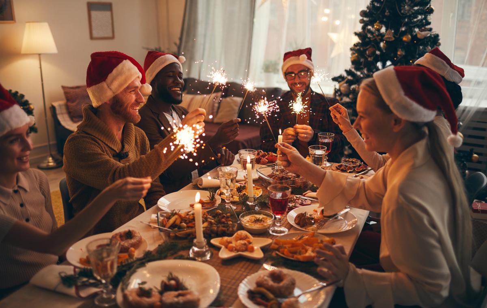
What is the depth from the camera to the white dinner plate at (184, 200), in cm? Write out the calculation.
Edge pixels: (156, 203), (220, 199)
True span across the line of sight ≈ 33.8 cm
Apparent span = √((220 - 156)² + (203 - 199)²) = 64 px
Focal length ≈ 380 px
Distance from the camera = focal length · true span / apparent span = 380 · 33.8 / 64 = 200.7 cm
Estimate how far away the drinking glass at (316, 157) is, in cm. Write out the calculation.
Edge pixels: (320, 145), (320, 167)
True span across the line of sight ≈ 13.7 cm
Apparent span = 167 - 145 = 22 px
Distance from the camera = focal length · true span / apparent span = 380 · 13.7 / 22 = 236.6 cm
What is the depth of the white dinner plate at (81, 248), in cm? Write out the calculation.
Edge pixels: (66, 258), (145, 239)
True span across the line of sight ≈ 31.4 cm
Apparent span = √((145 - 66)² + (258 - 239)²) = 81 px
Distance from the camera = focal length · true span / apparent span = 380 · 31.4 / 81 = 147.3 cm
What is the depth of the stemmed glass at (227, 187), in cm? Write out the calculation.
Edge pixels: (227, 166), (227, 204)
True span across the line of sight ≈ 19.7 cm
Apparent span = 204 - 166 = 38 px
Distance from the camera = focal length · true span / apparent span = 380 · 19.7 / 38 = 197.0 cm
